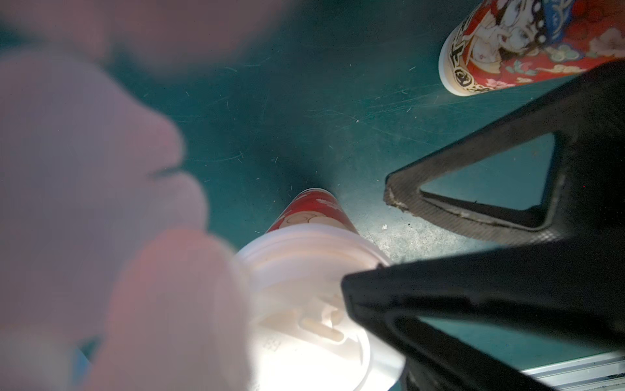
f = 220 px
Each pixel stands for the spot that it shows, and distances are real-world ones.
The distance of point x=192, y=365 from point x=560, y=36 is about 233 mm.
The camera is separated from point x=192, y=365 by 111 mm.
The camera is separated from point x=451, y=342 by 62 mm.
The z-distance from the camera to point x=398, y=122 is 227 mm.
Point x=449, y=122 appears at a camera distance of 225 mm.
The distance between the lens and point x=560, y=36 is 104 mm.
The range from the camera to point x=143, y=51 is 219 mm.
The distance from point x=449, y=122 to point x=451, y=342 is 227 mm.
